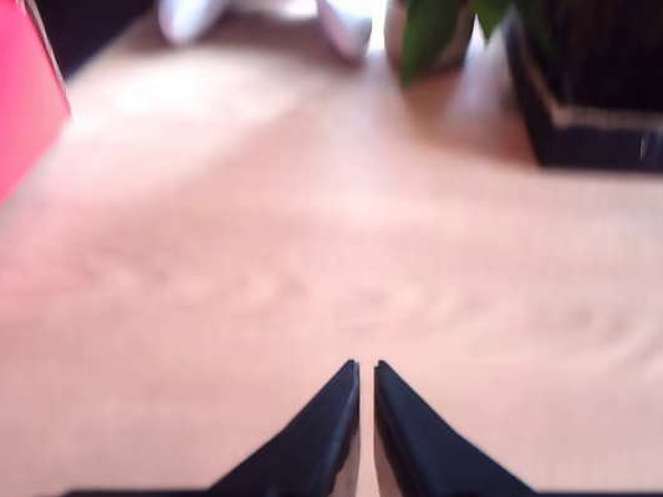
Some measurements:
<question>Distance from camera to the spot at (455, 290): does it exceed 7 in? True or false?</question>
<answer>True</answer>
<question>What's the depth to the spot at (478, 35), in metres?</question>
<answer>0.450</answer>
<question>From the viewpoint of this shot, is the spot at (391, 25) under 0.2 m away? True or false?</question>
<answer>False</answer>
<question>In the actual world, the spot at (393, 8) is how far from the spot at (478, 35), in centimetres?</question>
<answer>9.1</answer>
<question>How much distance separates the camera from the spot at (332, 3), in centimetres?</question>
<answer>41.2</answer>
